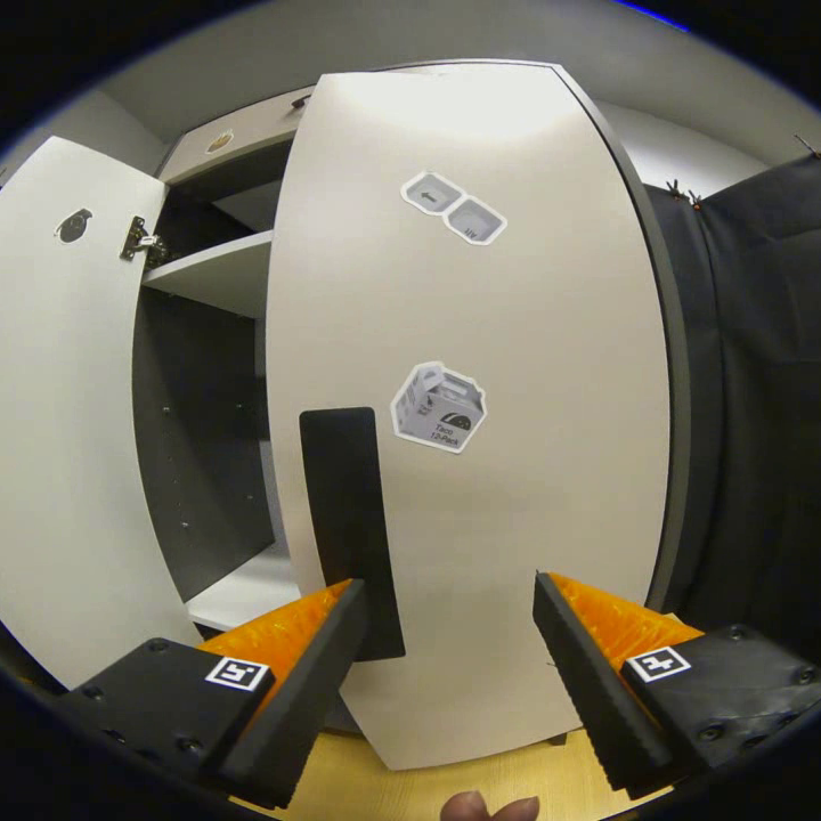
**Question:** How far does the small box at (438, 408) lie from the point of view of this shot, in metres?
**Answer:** 0.221 metres

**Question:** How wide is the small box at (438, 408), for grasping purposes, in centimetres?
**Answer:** 5.5 centimetres

